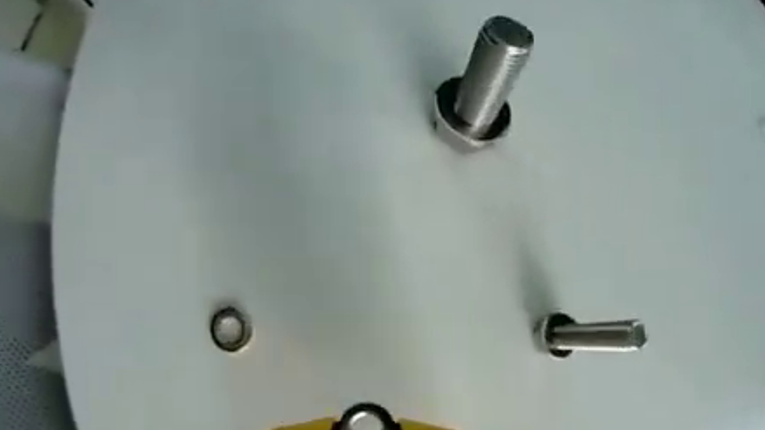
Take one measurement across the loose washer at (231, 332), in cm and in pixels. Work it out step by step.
True size ≈ 1.8 cm
Endpoints: (220, 310), (240, 349)
Apparent size = √((240 − 220)² + (349 − 310)²) = 44 px
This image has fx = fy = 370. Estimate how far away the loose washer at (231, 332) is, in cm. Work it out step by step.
Depth = focal length × true size ÷ apparent size = 370 × 1.8 ÷ 44 = 15.1 cm
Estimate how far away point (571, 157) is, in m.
0.151
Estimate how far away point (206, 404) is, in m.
0.138
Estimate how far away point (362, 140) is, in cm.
15.7
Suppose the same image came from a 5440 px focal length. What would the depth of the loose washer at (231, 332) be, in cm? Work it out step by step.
Depth = focal length × true size ÷ apparent size = 5440 × 1.8 ÷ 44 = 222.5 cm
